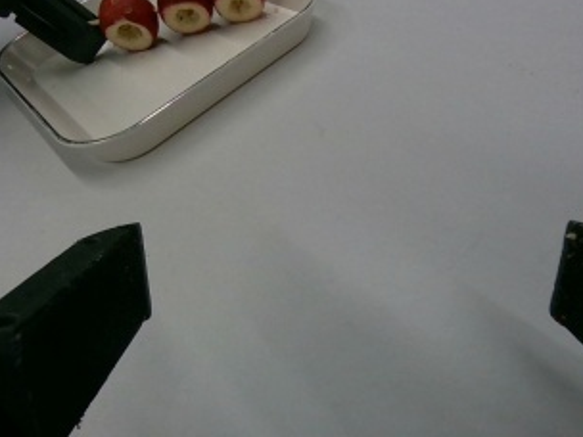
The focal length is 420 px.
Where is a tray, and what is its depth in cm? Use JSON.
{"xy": [106, 106], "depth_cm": 21.4}
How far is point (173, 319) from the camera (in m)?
0.134
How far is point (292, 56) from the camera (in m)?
0.213
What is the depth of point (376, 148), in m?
0.163
